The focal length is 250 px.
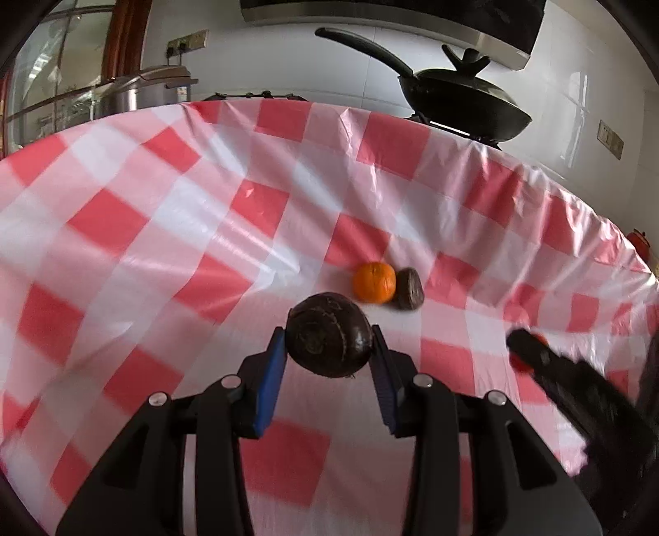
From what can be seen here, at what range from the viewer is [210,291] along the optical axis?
0.20 meters

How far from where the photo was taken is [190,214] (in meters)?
0.19

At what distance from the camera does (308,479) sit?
0.11m

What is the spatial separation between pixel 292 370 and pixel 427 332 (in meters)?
0.13

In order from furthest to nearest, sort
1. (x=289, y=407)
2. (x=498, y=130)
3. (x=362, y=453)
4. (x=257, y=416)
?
1. (x=498, y=130)
2. (x=289, y=407)
3. (x=362, y=453)
4. (x=257, y=416)

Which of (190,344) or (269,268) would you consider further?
(269,268)

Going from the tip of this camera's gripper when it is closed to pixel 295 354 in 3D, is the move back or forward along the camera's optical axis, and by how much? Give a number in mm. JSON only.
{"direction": "back", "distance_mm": 20}

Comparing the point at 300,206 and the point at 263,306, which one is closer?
the point at 263,306

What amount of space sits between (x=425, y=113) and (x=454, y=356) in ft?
1.44

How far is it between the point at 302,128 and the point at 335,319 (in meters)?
0.20

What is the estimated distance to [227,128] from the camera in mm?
235

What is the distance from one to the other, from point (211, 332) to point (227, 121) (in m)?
0.22

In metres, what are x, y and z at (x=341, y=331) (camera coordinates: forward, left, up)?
(0.102, -0.005, -0.025)

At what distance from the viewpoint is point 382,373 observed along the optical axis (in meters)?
0.09

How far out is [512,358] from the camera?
13.6 centimetres

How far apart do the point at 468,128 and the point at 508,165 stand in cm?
27.6

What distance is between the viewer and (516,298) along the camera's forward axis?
247 millimetres

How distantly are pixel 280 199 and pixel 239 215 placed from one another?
0.166 ft

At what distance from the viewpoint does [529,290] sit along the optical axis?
236 mm

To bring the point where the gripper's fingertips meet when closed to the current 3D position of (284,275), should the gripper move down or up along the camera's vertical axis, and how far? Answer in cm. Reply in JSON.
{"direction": "up", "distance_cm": 3.1}

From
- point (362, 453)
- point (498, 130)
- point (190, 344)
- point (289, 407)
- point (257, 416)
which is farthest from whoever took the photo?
point (498, 130)

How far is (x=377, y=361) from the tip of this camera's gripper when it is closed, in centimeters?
4.0

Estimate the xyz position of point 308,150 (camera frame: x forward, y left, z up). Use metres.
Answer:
(0.227, 0.019, 0.117)

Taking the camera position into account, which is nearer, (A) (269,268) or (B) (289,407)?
(B) (289,407)

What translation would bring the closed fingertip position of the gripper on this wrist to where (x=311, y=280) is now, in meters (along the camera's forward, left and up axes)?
(0.126, 0.016, 0.025)

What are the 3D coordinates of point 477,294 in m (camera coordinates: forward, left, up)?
(0.257, -0.172, -0.027)

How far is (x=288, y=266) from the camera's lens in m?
0.25
